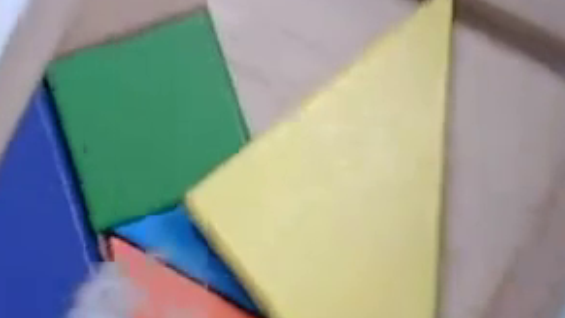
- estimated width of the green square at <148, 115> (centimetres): 3.3
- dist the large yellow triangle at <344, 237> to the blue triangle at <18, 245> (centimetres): 6.1
